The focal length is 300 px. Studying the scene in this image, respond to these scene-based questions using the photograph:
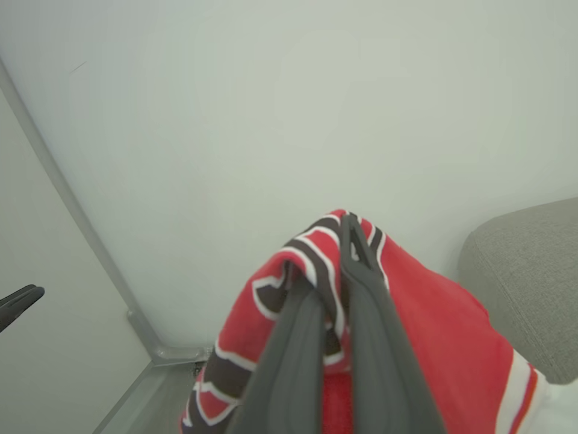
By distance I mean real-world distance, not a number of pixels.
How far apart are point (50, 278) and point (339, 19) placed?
0.82 metres

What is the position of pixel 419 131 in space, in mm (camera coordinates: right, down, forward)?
(241, -158, 523)

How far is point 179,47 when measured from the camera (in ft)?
1.92

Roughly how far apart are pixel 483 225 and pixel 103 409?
94.3 centimetres

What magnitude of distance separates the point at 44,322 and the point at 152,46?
2.058 ft

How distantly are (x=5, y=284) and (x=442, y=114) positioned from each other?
3.003 ft

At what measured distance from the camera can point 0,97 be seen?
696mm

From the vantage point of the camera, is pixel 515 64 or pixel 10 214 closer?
pixel 515 64

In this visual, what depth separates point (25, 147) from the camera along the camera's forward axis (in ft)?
2.40

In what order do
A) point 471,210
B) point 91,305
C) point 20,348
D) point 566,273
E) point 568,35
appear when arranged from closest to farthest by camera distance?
point 566,273 < point 568,35 < point 471,210 < point 20,348 < point 91,305

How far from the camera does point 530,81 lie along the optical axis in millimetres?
440

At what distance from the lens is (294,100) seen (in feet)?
1.85

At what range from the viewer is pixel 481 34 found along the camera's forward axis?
1.427 ft

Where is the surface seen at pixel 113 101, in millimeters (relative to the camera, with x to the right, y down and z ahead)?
(-373, -247, 670)

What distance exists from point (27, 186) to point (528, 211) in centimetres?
102.9

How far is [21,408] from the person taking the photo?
24.20 inches

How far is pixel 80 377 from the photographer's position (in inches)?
28.57

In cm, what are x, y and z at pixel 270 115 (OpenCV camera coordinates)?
(-3.4, -20.0, 59.0)

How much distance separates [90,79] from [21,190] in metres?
0.29

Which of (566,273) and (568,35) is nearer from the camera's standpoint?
(566,273)

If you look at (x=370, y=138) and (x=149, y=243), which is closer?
(x=370, y=138)

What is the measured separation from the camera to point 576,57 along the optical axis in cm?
40.7

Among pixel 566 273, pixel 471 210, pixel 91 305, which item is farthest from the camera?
pixel 91 305
